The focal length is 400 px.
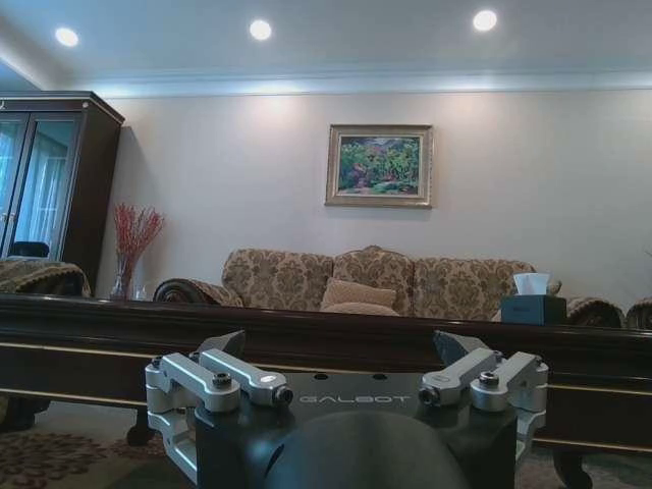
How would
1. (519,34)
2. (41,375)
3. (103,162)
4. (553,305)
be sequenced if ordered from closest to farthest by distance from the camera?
(41,375) < (553,305) < (519,34) < (103,162)

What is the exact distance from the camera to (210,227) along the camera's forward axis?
3.135 metres

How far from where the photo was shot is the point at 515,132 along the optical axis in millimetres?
2971

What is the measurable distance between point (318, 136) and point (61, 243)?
2062mm

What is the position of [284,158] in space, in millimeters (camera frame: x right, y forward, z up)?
(-290, 3170, 709)

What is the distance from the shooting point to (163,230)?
3180 mm

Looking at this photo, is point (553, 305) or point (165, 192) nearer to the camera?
point (553, 305)

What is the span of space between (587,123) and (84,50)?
3.982m

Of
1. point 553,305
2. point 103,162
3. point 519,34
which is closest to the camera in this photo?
point 553,305

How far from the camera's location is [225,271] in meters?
2.743

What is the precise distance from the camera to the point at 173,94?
3422mm

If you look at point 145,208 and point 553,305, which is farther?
point 145,208

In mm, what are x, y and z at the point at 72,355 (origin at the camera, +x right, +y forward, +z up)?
(-509, 808, -220)

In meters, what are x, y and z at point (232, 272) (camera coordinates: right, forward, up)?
(-0.604, 2.723, -0.171)

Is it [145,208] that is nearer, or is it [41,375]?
[41,375]

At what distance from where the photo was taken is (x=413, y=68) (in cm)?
314.6

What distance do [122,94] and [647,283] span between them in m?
4.337

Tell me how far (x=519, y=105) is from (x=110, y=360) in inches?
126.68

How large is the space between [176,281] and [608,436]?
1.893 metres

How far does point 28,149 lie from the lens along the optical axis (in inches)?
118.16

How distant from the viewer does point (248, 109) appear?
10.829 feet

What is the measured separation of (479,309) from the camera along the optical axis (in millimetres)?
2416

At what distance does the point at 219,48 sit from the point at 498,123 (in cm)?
223.5
